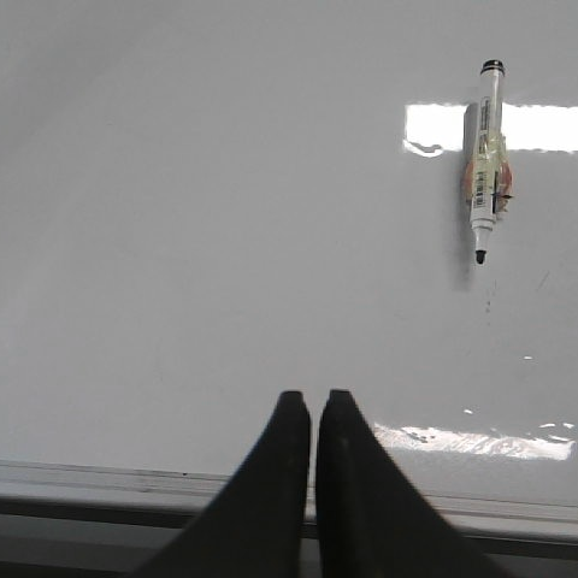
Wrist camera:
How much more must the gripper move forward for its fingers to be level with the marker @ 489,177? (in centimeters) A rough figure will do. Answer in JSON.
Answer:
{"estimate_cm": 26}
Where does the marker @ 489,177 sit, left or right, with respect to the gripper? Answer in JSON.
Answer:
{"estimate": "right"}
